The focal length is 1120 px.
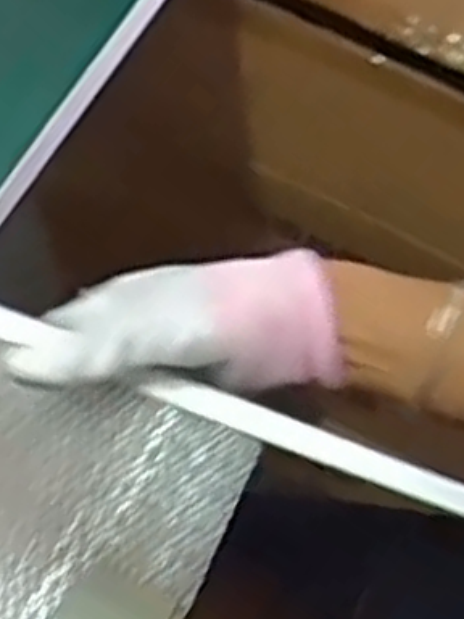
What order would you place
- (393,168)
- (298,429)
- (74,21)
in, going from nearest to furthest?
1. (298,429)
2. (74,21)
3. (393,168)

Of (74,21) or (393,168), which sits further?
(393,168)

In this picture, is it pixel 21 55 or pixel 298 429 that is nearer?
pixel 298 429

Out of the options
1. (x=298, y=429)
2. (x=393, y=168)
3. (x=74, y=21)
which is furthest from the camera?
(x=393, y=168)

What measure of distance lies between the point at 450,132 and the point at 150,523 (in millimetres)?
315

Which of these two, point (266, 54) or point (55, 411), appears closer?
point (55, 411)

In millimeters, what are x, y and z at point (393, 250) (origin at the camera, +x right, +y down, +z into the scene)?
(108, -38, 748)

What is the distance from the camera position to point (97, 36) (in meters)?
0.623

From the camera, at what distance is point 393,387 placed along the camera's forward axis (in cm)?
47.6

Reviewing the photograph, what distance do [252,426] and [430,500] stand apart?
0.081 m

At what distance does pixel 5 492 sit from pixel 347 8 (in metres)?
0.467

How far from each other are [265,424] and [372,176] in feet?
0.921

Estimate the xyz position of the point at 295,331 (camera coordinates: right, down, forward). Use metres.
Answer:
(0.026, 0.009, 0.462)

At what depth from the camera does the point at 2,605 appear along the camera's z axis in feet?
1.476

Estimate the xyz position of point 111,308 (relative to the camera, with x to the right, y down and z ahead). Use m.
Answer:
(-0.050, 0.000, 0.479)

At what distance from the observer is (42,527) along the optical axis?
18.15 inches

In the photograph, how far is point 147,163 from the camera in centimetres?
79.7

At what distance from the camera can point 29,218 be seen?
0.948 m

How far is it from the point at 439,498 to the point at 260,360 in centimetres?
9.4

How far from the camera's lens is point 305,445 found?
462 millimetres

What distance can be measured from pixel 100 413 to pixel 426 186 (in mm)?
297

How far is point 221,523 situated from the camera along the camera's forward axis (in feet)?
1.494

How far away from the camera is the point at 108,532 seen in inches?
18.03
